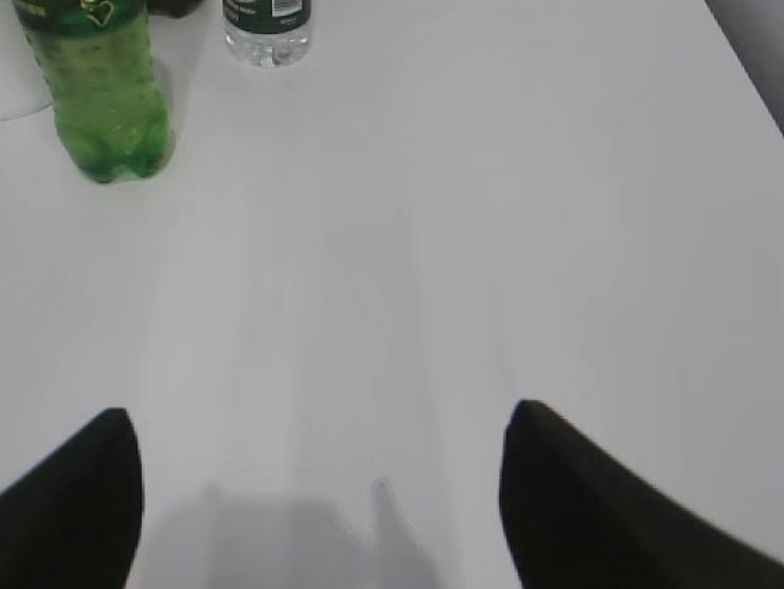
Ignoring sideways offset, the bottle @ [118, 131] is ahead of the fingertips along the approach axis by 25cm.
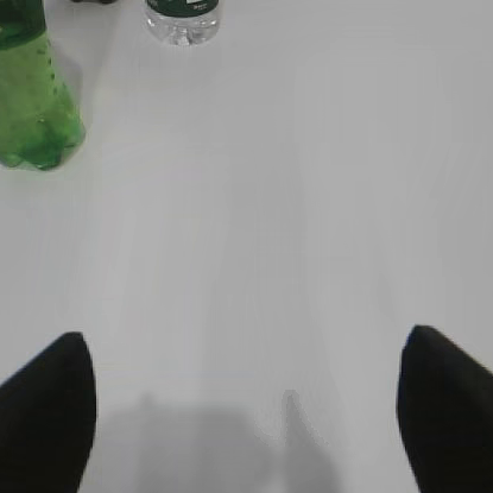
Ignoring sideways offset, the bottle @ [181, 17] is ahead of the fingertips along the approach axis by 34cm.
